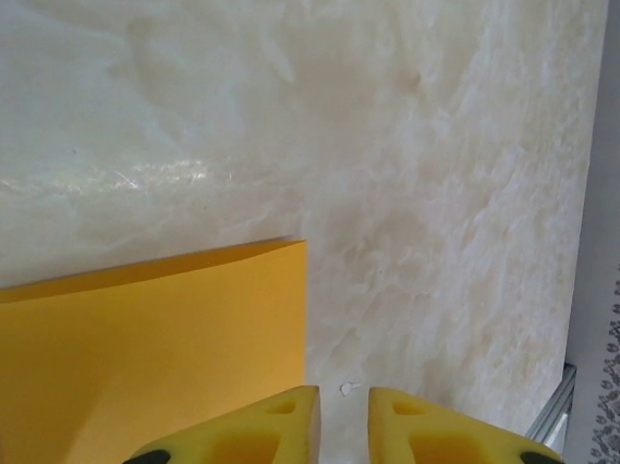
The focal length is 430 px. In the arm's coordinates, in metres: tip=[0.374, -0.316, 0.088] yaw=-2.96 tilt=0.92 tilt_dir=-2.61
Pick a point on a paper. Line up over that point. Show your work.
Paper: pixel (120, 356)
Going straight down, the gripper lands at: (191, 337)
Error right in the image ~ -0.021 m
Error up in the image ~ 0.001 m
Image right, in the arm's axes = (cos(yaw), sin(yaw)) = (cos(-2.96), sin(-2.96)) = (-0.984, -0.181)
Image up, in the arm's axes = (-sin(yaw), cos(yaw)) = (0.181, -0.984)
Move = error right * image right + error up * image up = -0.021 * (-0.984, -0.181) + 0.001 * (0.181, -0.984) = (0.021, 0.003) m
Goal = tip + move = (0.374, -0.316) + (0.021, 0.003) = (0.395, -0.313) m
Length of the move = sqrt(0.021**2 + 0.003**2) = 0.021 m
Lined up before moving (within 0.02 m)? 0.021 >= 0.02, so no
